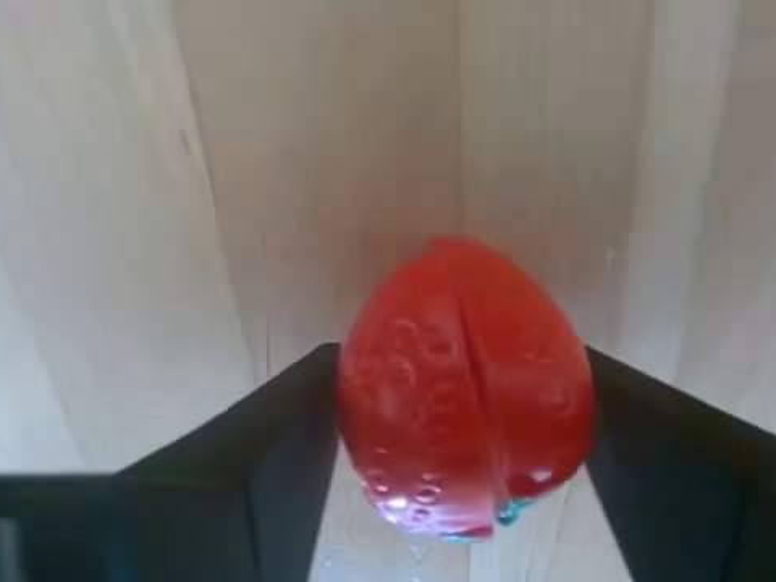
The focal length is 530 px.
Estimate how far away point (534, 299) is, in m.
0.082
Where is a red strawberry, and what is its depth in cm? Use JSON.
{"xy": [461, 388], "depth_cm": 7.3}
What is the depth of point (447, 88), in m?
0.088
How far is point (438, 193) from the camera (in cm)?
9.5
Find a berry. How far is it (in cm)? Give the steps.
Position in the image: (356, 406)
Edges: (373, 291), (538, 495)
Size in the image = √((538 - 373)² + (495 - 291)²) = 262 px
Physical size ≈ 3.9 cm
Depth = focal length · physical size / size in the image = 530 · 3.9 / 262 = 7.9 cm
